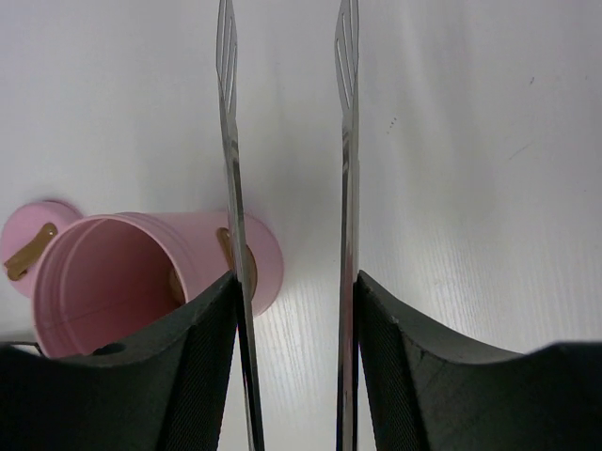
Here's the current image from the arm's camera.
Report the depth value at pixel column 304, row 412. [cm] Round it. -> 33 cm.
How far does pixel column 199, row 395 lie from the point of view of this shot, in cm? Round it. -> 9 cm.
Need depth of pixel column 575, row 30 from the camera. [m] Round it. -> 0.26 m.
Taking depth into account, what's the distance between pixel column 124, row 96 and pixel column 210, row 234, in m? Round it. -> 0.22 m.
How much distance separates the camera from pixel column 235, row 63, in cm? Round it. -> 33 cm.
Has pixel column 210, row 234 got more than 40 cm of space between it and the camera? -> No.
